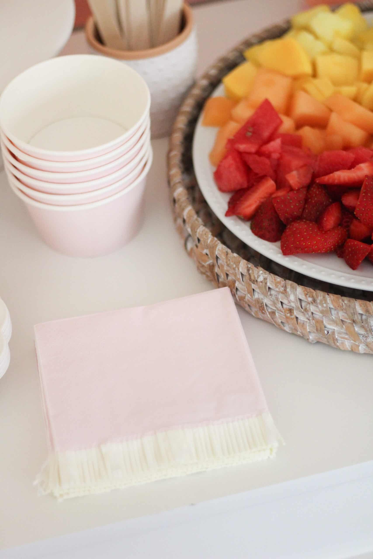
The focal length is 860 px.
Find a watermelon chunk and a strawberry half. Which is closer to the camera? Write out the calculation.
Watermelon chunk: at (257, 128), depth ≈ 59.6 cm
Strawberry half: at (310, 238), depth ≈ 53.9 cm
Depths: 53.9 < 59.6
Answer: strawberry half
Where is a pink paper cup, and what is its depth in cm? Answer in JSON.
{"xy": [80, 197], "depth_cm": 54.6}
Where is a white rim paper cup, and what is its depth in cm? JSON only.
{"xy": [91, 220], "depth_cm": 56.7}
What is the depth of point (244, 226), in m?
0.575
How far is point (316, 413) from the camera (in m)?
0.526
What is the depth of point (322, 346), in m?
0.557
